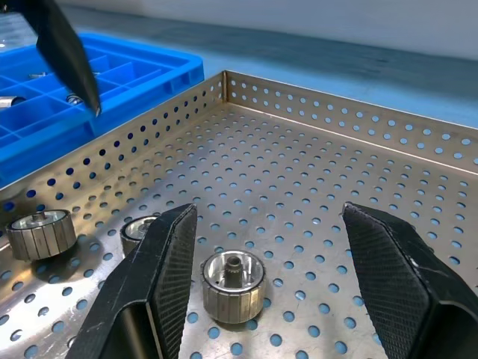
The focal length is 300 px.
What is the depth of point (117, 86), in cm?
32.7
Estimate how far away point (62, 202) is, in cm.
23.1
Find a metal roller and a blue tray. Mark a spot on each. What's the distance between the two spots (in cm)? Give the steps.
Metal roller: pixel (233, 274), depth ≈ 15.3 cm
Blue tray: pixel (54, 134), depth ≈ 21.4 cm
Gap across the image ≈ 15.5 cm
Depth gap = 21.4 - 15.3 = 6.1 cm
Total distance = √(gap across the image² + depth gap²) = √(15.5² + 6.1²) = 16.7 cm
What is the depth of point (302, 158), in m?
0.269
